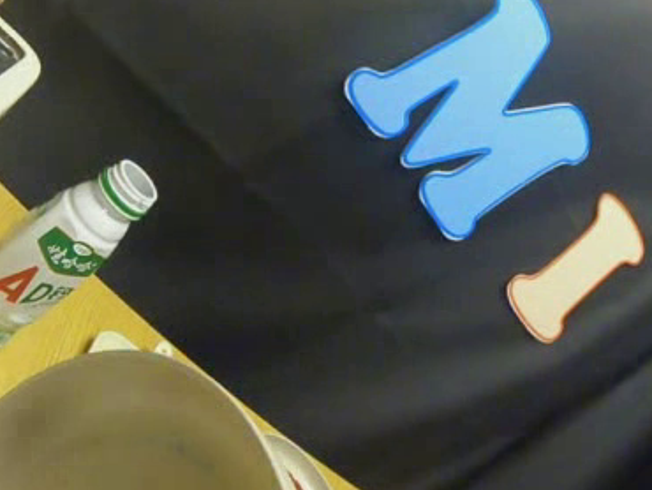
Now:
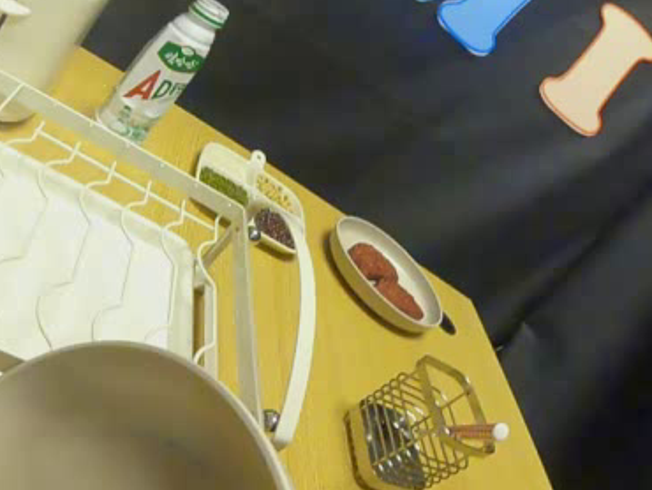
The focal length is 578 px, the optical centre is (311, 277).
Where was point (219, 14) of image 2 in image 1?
[135, 195]
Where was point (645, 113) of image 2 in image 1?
[612, 321]
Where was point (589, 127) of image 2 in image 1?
[549, 334]
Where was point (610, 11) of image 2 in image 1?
[607, 203]
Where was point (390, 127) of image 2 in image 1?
[326, 307]
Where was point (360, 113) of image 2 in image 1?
[296, 286]
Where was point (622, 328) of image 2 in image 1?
out of view
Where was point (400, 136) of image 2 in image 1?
[336, 318]
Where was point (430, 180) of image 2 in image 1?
[357, 369]
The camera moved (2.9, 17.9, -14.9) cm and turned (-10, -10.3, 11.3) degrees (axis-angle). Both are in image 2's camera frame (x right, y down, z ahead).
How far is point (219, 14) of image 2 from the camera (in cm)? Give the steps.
Same point in image 1: (135, 195)
Lens distortion: too large to triangulate
Depth ≈ 47.9 cm
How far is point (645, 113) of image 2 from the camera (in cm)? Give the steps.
Same point in image 1: (612, 321)
Lens distortion: too large to triangulate
Depth ≈ 101.0 cm
